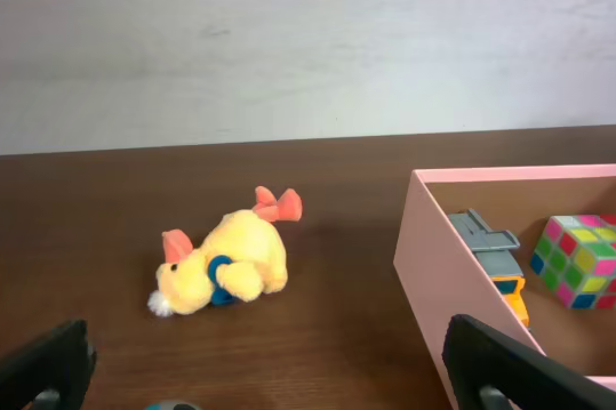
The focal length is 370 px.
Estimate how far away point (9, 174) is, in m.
0.553
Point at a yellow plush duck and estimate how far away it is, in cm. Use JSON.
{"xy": [216, 273], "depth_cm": 29.7}
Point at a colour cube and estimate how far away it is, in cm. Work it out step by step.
Pixel: (584, 257)
Edge pixels: (583, 215), (583, 307)
Size in pixels = 307 - 215 = 92 px
Actual size ≈ 7.8 cm
Depth = focal length · actual size / size in pixels = 370 · 7.8 / 92 = 31.4 cm
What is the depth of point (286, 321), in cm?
30.9
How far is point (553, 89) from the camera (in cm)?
59.6
